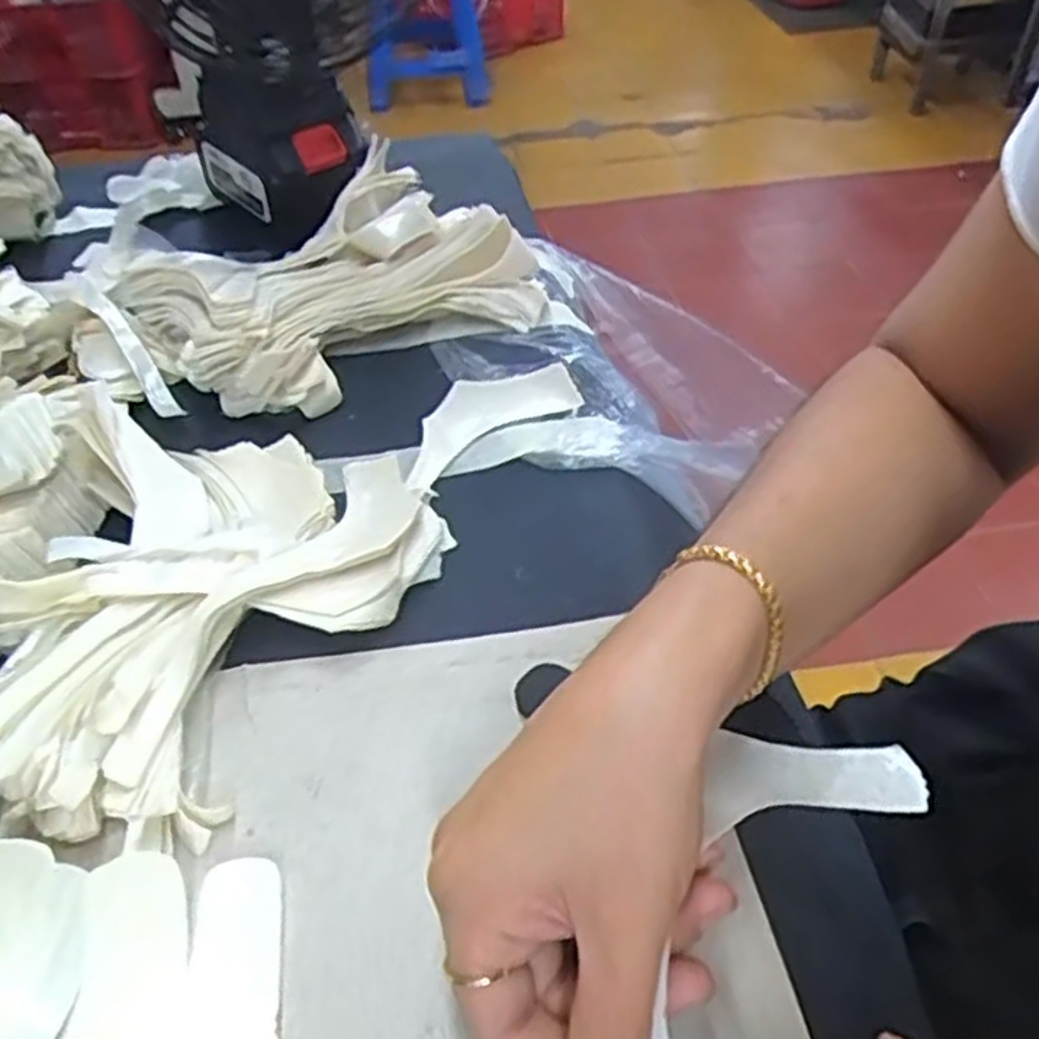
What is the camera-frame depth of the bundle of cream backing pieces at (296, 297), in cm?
49.9
